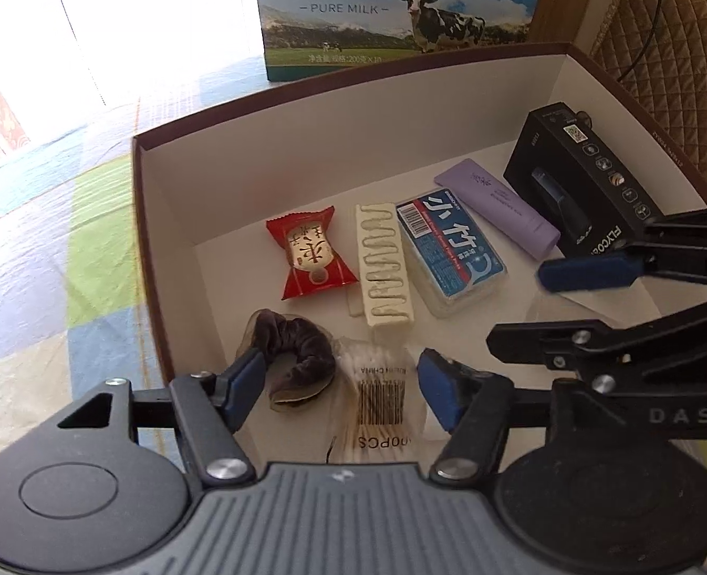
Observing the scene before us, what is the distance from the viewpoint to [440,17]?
0.991 feet

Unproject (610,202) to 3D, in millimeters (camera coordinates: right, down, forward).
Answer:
(176, -55, 221)

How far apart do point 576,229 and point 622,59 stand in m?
0.514

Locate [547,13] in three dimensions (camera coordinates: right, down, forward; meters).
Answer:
(0.365, -0.494, 0.524)

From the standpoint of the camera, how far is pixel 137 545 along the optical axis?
0.041m

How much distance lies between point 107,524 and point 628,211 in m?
0.297

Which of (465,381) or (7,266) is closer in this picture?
(465,381)

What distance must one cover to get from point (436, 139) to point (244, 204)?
16.1 centimetres

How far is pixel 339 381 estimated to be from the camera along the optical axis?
22.9cm

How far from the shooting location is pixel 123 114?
36.2cm

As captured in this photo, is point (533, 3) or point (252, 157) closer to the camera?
point (252, 157)

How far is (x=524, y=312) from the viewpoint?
10.55 inches

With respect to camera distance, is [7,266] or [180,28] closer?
[7,266]

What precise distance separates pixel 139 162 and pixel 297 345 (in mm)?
136

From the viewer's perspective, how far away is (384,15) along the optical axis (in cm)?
30.6

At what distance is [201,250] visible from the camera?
28.2 centimetres

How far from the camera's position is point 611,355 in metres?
0.108
